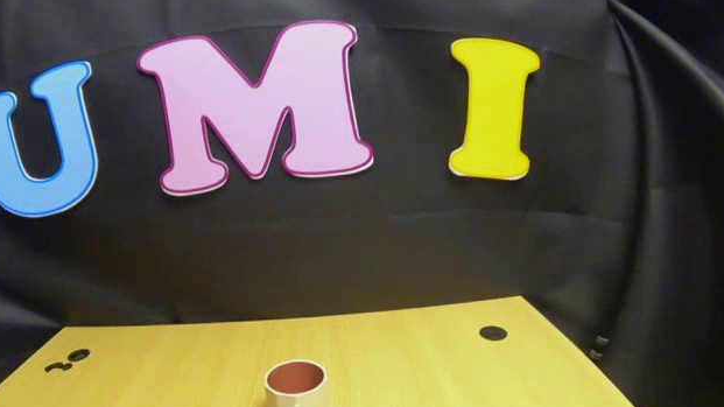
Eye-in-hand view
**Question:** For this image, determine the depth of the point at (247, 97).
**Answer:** 0.569 m

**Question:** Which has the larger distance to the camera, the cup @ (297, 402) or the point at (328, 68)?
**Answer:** The point at (328, 68)

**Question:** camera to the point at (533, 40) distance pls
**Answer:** 0.619 m

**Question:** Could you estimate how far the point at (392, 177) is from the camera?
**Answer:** 0.660 m

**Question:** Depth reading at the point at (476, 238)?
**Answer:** 0.721 m

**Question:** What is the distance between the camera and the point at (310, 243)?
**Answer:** 0.672 m

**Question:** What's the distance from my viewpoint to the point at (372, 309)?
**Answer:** 0.743 m

